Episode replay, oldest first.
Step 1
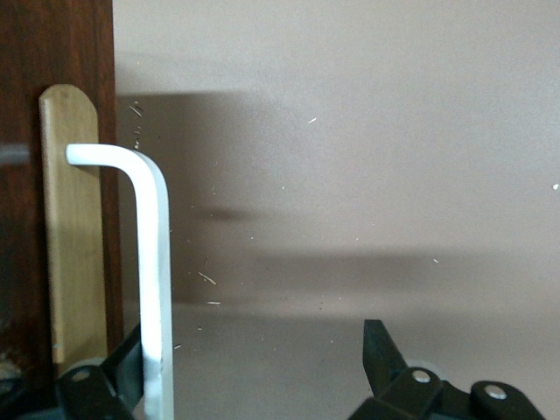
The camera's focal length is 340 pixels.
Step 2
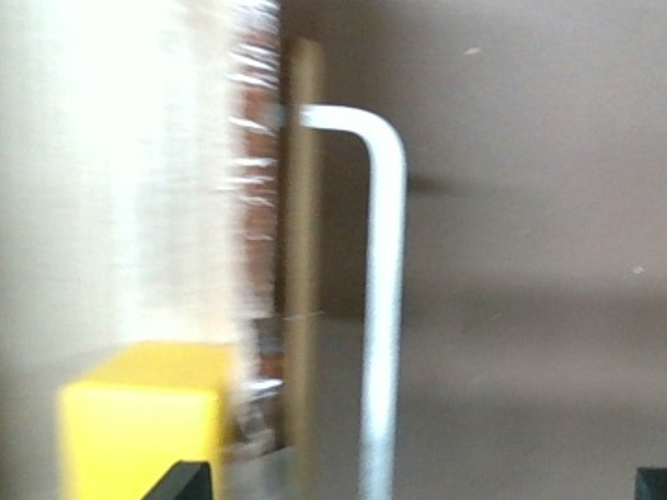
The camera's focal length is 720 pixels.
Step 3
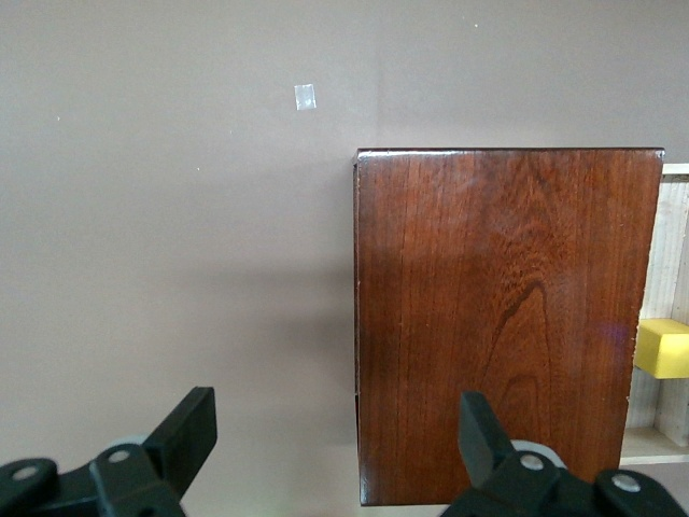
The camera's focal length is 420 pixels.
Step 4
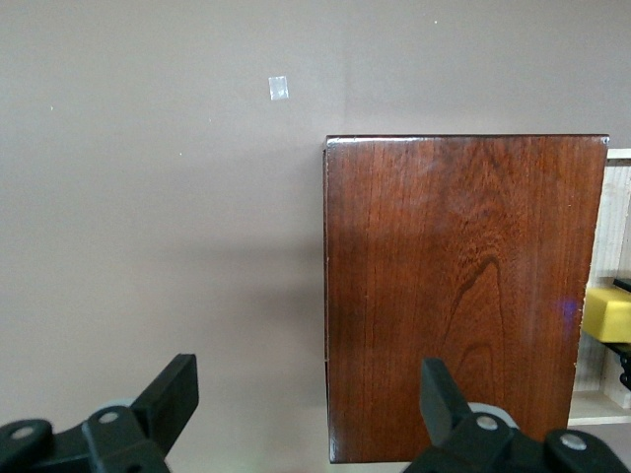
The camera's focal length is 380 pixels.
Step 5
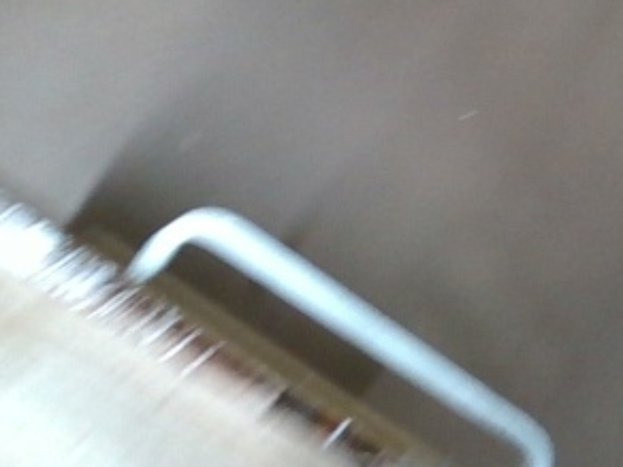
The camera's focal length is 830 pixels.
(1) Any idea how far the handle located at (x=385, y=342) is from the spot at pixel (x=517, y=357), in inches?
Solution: 6.6 in
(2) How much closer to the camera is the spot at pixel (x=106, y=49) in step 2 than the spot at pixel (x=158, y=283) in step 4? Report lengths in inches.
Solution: 12.2 in
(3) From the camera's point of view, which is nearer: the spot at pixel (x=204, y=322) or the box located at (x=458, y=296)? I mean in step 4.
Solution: The box located at (x=458, y=296)
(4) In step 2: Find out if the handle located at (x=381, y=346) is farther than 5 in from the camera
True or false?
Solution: True
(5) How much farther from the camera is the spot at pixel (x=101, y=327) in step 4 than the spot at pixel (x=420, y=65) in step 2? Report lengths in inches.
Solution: 9.1 in
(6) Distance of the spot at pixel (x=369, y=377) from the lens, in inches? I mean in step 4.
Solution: 15.3 in
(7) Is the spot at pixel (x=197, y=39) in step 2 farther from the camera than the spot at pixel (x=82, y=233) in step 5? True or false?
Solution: False
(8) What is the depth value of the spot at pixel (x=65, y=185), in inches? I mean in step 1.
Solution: 5.0 in
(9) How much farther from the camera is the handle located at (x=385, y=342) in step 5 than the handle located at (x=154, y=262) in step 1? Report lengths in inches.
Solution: 7.2 in
